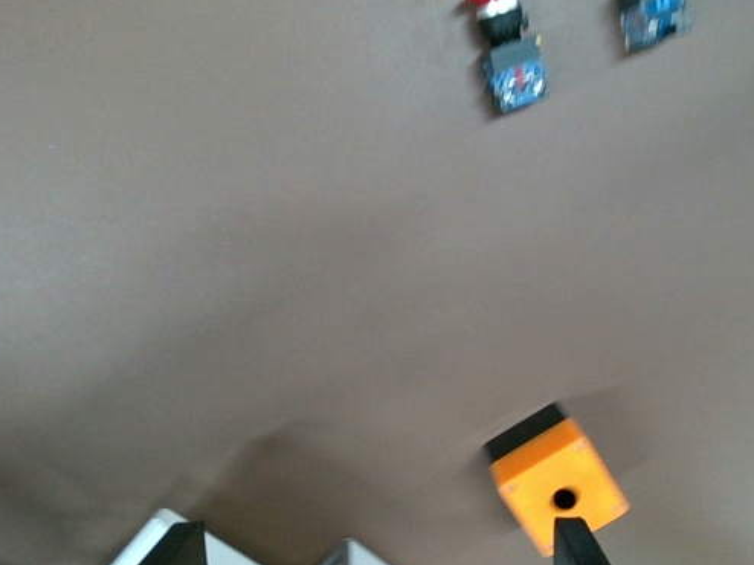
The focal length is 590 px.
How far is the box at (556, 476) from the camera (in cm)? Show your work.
Physical span ~ 7.7 cm
Opposite edges: (508, 507), (596, 452)
Span in the image = sqrt((596 - 508)**2 + (507 - 452)**2) = 104 px
Distance from the camera = focal length * physical span / span in the image = 590 * 7.7 / 104 = 43.7 cm
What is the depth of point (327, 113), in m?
0.404
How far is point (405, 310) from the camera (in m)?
0.452
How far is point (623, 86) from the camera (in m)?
0.417
